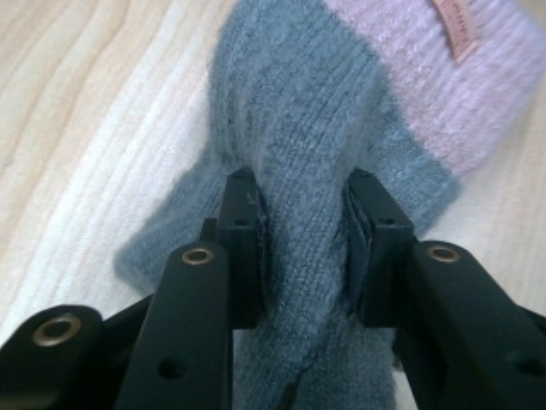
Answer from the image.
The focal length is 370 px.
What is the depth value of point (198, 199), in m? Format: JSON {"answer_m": 0.111}
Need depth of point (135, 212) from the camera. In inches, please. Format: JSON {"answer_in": 5.1}
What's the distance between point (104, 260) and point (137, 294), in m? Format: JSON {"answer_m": 0.023}
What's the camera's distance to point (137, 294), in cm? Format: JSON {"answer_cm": 10.9}
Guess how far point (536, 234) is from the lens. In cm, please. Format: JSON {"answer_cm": 12.6}
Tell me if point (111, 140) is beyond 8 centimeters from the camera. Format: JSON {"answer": true}
